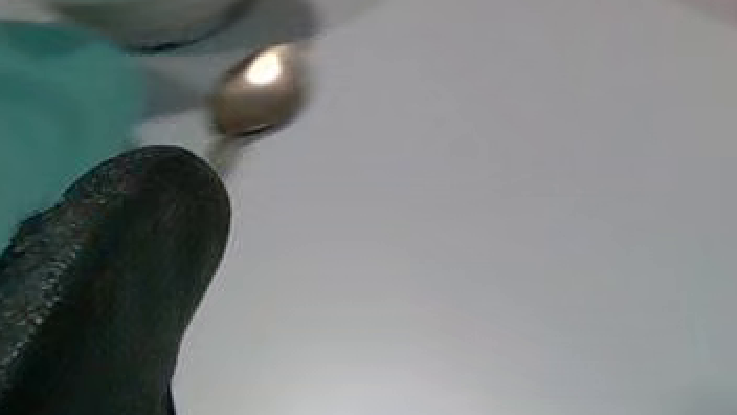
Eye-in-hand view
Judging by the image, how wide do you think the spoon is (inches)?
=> About 1.2 in across.
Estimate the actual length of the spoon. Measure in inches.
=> 1.9 in.
